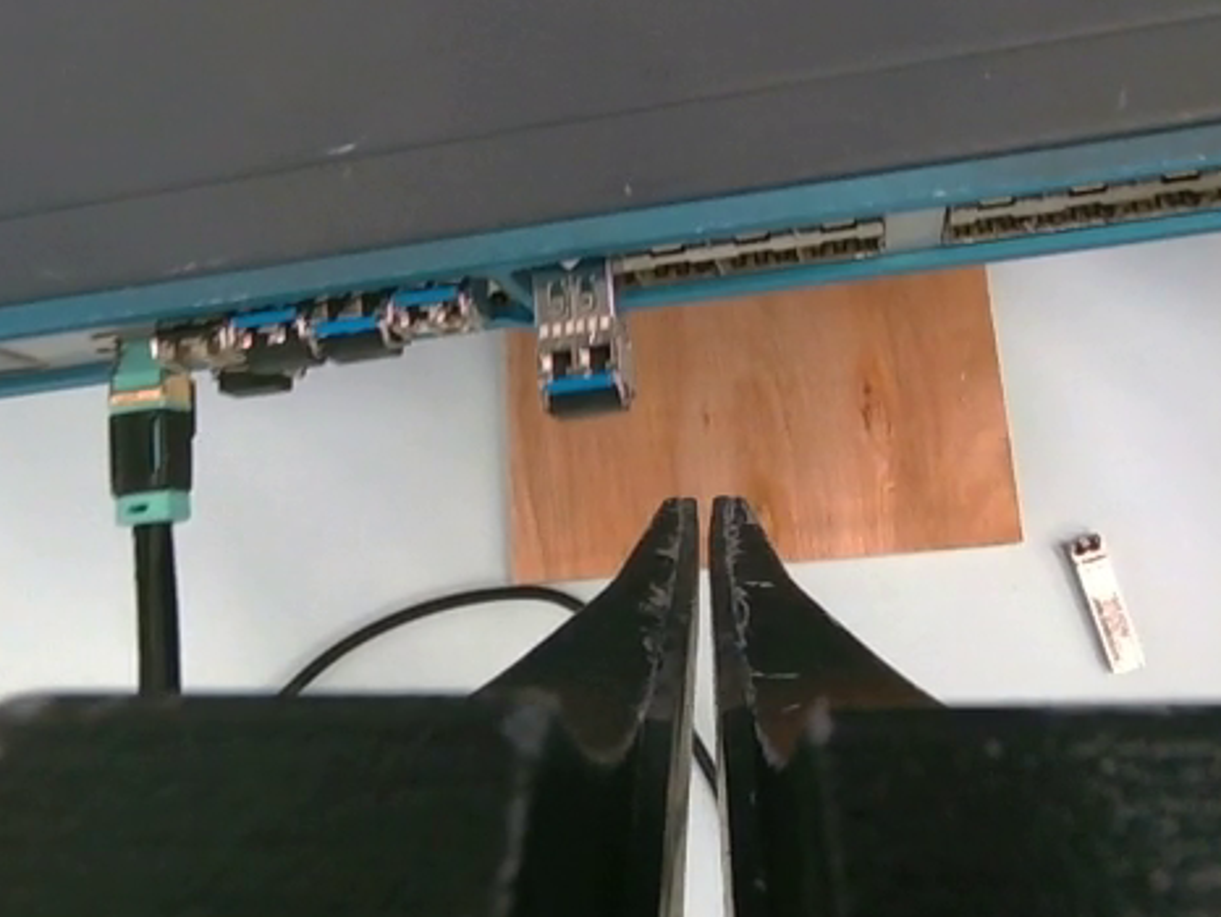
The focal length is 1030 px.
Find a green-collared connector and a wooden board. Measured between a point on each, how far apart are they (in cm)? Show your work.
Green-collared connector: pixel (148, 391), depth ≈ 19.2 cm
Wooden board: pixel (842, 404), depth ≈ 45.1 cm
Difference across the image ≈ 16.3 cm
Depth difference = 45.1 − 19.2 = 25.9 cm
Straight-line distance = √(difference across the image² + depth difference²) = √(16.3² + 25.9²) = 30.6 cm
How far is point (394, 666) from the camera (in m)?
0.459
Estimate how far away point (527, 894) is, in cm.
4.0
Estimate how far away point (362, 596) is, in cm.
46.5
